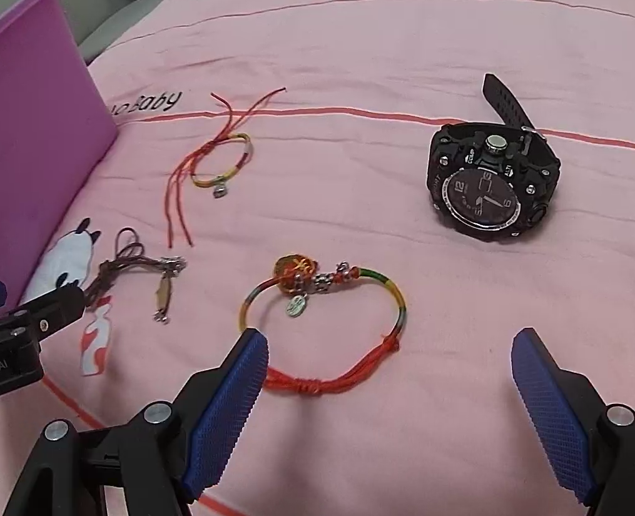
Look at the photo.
Input: How far away does the bedsheet at [607, 318] sit from the point where this was shot? Answer in cm. Number only.
Output: 13.0
Input: Give the depth of point [624, 99] relative to the camera. Answer in cm. Number only.
Output: 19.3
Input: Has the chunky black wristwatch at [492, 187] got more than 10 cm of space between it and the camera?
Output: Yes
Input: Please tell me the depth of point [607, 127] as seen from the camera. Answer in cm. Number only.
Output: 18.5
Input: Compute the depth of point [250, 269] in camera coordinates. Answer in cm. Number only.
Output: 20.1
Input: Estimate the true distance between point [117, 416] and the chunky black wristwatch at [492, 187]. Answer in cm. Number only.
Output: 22.4
Input: Give the depth of point [117, 416] relative to the camera. Answer in cm. Number only.
Output: 17.7
Input: Distance from point [415, 146] to the bedsheet at [607, 318]? Answer in cm. Number only.
Output: 14.7
